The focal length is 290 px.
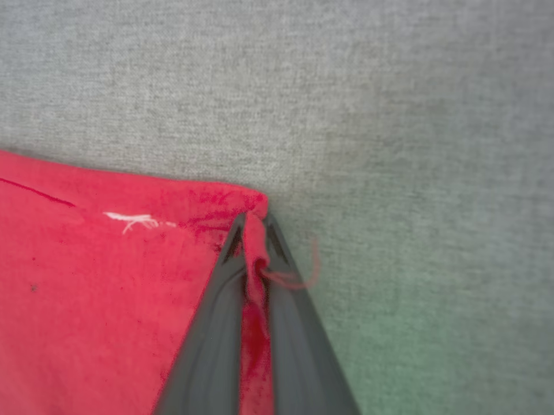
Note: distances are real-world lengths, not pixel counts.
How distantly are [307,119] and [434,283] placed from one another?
6.5 cm

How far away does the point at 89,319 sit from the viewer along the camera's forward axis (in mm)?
102

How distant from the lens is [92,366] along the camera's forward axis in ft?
0.337

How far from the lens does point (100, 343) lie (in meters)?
0.102

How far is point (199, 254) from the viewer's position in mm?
96

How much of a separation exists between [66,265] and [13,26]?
108 millimetres

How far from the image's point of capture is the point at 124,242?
0.324ft

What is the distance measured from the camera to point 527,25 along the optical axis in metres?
0.084

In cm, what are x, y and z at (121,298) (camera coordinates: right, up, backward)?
(-5.8, -3.4, -10.0)

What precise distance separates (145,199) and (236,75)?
2.11 inches

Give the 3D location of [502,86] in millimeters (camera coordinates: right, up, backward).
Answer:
(66, 36, -86)

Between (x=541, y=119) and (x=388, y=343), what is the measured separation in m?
0.081

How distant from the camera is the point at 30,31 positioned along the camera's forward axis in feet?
0.345

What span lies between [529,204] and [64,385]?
7.02 inches

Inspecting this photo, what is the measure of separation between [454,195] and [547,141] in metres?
0.030

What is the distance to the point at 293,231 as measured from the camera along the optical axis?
94 millimetres

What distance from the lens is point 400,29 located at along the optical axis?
0.290 feet

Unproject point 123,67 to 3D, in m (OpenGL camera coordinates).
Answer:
(-0.058, 0.053, -0.100)
